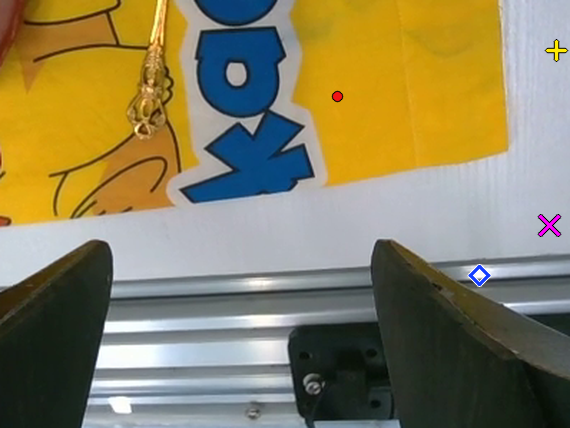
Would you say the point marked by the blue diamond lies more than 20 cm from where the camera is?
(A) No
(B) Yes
B
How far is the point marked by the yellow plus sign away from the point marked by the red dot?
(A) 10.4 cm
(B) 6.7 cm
A
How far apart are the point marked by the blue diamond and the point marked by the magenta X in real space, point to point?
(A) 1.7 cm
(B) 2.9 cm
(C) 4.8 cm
C
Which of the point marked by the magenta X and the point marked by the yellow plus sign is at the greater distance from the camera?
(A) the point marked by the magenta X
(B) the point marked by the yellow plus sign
A
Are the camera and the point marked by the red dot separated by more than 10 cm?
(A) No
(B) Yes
B
